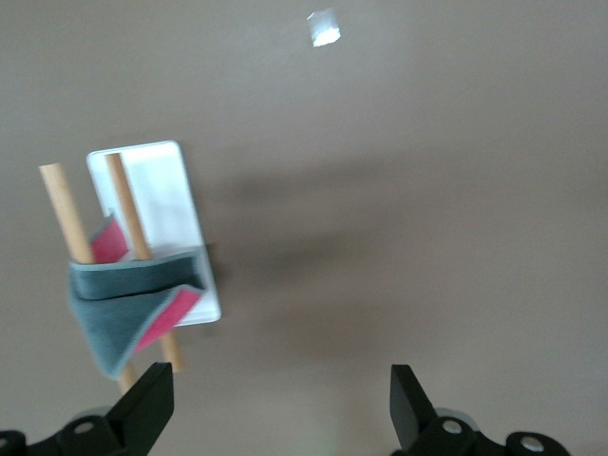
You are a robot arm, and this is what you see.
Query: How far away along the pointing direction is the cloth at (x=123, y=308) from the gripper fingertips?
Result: 17.4 cm
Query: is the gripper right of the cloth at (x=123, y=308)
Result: yes
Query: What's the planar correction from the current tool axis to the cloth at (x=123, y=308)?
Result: 16.0 cm left, 2.4 cm down
